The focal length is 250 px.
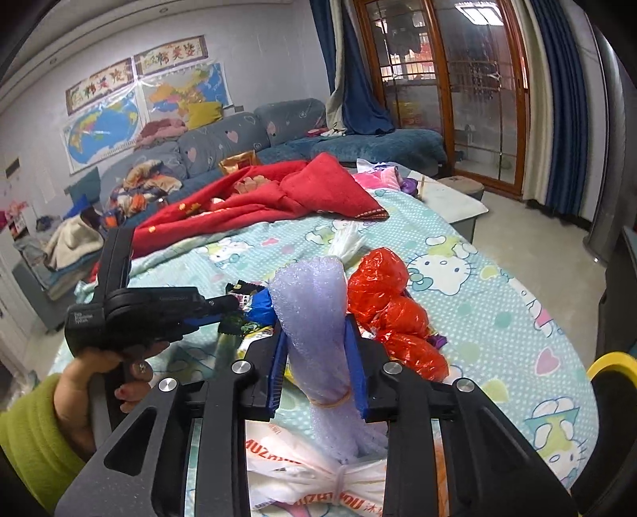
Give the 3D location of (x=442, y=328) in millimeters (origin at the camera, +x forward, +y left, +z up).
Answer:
(225, -131, -71)

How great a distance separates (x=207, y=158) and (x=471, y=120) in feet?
8.523

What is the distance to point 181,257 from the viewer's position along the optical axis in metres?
0.465

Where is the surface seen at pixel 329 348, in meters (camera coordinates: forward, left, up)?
(0.109, -0.006, -0.041)

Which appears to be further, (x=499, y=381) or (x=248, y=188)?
(x=248, y=188)

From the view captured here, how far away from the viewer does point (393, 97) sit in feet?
7.057

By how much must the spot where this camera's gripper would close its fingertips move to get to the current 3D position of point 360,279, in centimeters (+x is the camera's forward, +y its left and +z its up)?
(7.7, -3.6, 2.1)

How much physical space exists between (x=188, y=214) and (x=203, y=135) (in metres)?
2.090

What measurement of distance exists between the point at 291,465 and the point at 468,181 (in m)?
1.763

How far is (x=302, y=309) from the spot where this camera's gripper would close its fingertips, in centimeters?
3.3

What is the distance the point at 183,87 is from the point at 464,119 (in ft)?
9.714

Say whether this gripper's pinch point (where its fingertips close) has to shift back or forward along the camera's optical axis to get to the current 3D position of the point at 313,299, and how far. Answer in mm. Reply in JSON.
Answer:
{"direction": "back", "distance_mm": 27}

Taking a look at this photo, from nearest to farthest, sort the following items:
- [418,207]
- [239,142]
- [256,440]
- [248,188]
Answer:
[256,440], [418,207], [248,188], [239,142]

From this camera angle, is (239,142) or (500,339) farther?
(239,142)

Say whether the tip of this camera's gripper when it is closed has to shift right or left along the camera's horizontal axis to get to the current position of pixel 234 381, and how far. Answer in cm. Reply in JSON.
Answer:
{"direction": "left", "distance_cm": 2.7}

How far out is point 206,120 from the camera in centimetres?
217.2

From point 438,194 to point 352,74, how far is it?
2.067 m

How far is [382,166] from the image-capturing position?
824 mm

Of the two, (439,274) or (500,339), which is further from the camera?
(439,274)

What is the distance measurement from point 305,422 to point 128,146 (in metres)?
2.934

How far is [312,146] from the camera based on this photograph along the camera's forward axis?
2.078m

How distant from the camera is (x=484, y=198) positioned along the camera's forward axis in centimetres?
163.5

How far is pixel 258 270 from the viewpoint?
368 mm

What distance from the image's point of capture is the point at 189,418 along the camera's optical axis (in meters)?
0.060

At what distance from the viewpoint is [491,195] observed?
1657 mm

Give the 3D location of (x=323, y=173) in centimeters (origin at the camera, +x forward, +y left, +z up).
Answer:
(46.7, -1.4, 17.3)

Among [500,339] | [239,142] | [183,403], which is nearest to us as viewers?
[183,403]
